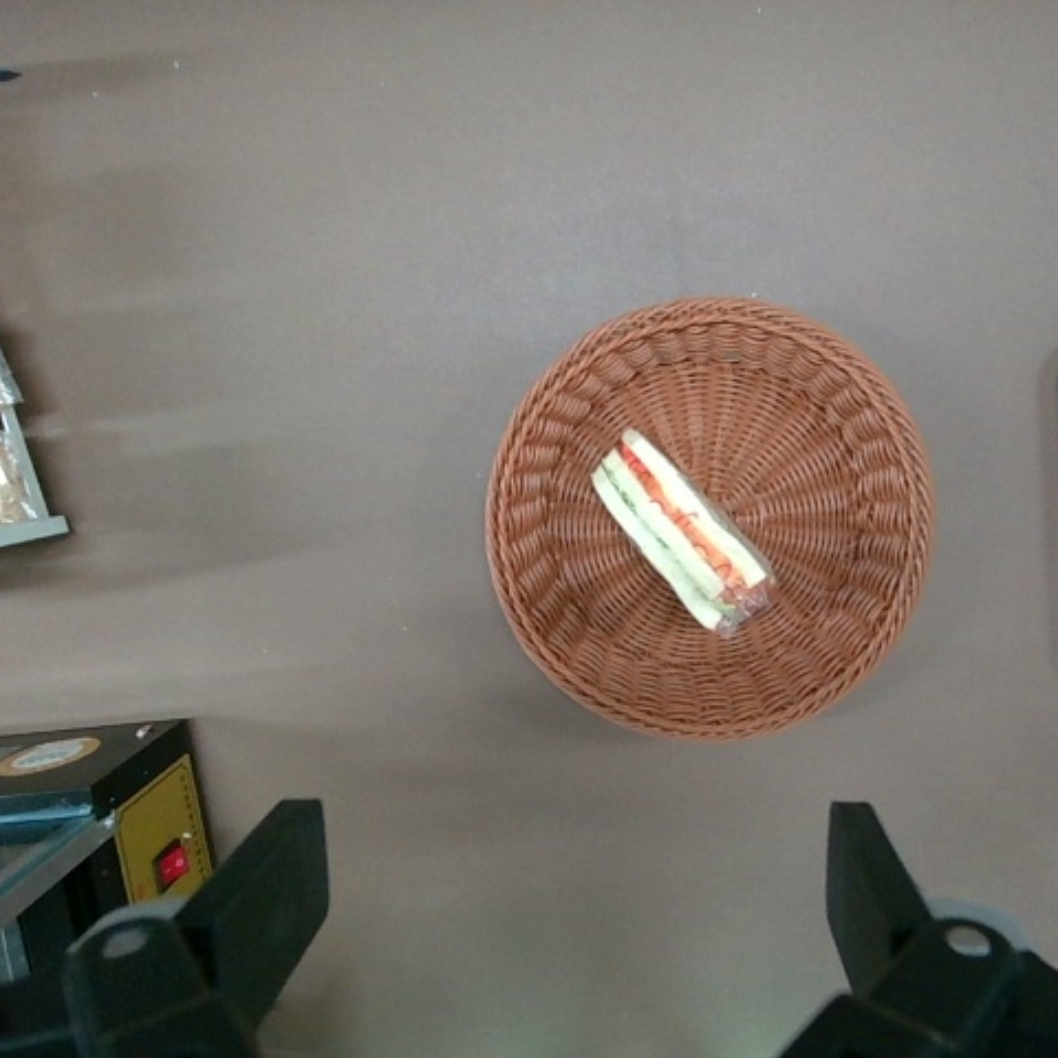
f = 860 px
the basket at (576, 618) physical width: 0.290m
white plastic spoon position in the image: Not in this picture
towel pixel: No towel in view
